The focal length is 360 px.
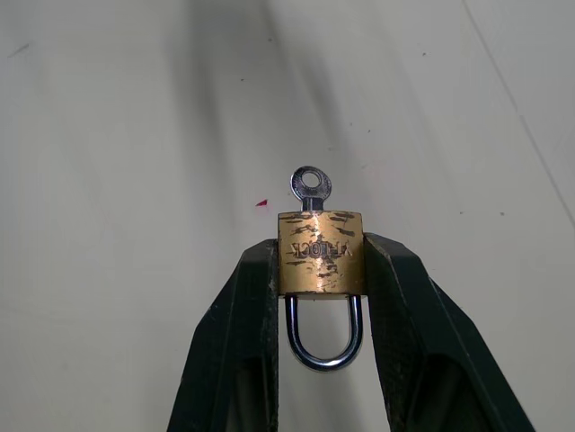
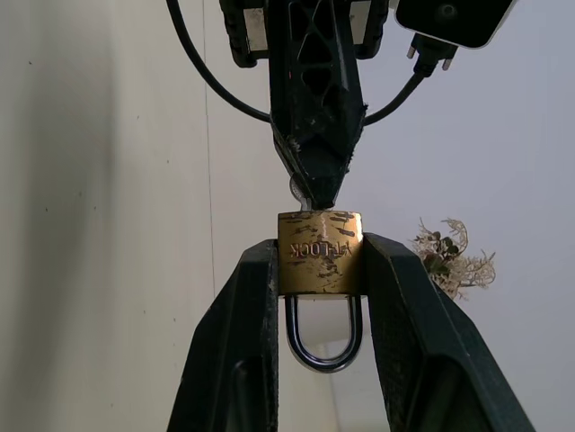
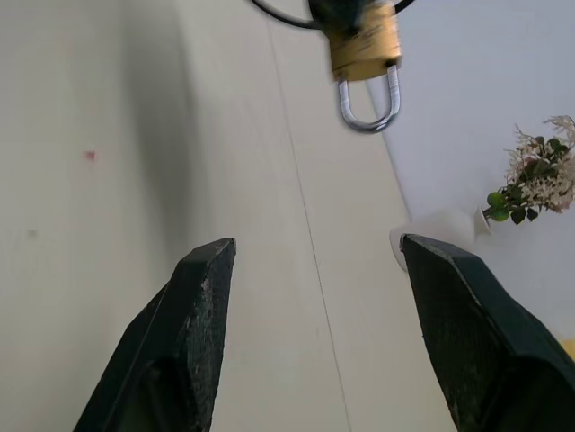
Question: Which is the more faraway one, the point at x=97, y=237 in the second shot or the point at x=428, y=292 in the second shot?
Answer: The point at x=97, y=237 in the second shot

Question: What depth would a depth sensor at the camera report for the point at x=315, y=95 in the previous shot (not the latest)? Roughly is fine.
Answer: 4 inches

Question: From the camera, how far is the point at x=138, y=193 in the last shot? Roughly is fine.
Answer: 9 inches

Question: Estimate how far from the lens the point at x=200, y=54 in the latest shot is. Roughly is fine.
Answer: 14 inches

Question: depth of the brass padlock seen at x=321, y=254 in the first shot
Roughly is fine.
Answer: 4 inches

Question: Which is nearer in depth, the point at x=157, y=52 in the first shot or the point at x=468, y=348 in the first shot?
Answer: The point at x=468, y=348 in the first shot

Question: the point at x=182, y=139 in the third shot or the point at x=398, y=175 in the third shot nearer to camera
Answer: The point at x=182, y=139 in the third shot

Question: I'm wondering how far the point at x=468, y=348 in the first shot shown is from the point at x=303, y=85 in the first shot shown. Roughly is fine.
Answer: 8 inches

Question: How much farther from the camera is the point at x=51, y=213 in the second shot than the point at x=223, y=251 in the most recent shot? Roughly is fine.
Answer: 4 inches

